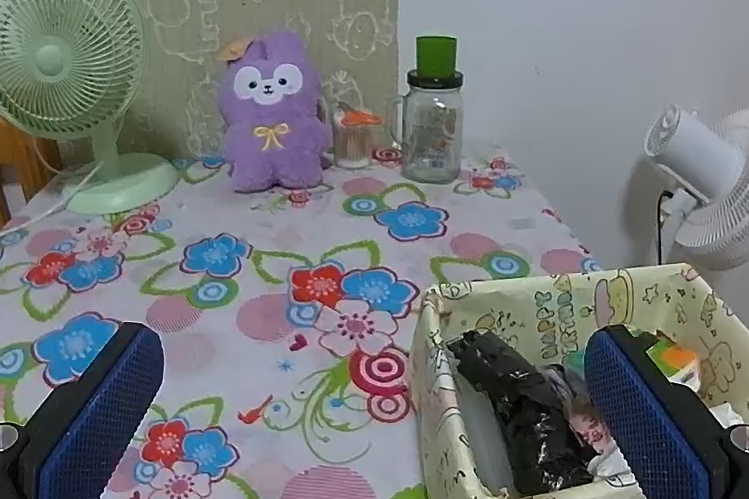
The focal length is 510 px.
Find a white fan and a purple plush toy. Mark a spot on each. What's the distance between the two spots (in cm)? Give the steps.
White fan: at (737, 174), depth: about 65.3 cm
Purple plush toy: at (277, 136), depth: about 62.8 cm
Gap across the image: about 69.3 cm
Depth gap = 65.3 - 62.8 = 2.5 cm
Total distance = sqrt(gap across the image^2 + depth gap^2) = sqrt(69.3^2 + 2.5^2) = 69.3 cm
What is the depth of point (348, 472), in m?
0.277
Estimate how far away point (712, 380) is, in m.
0.252
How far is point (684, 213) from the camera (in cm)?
72.4
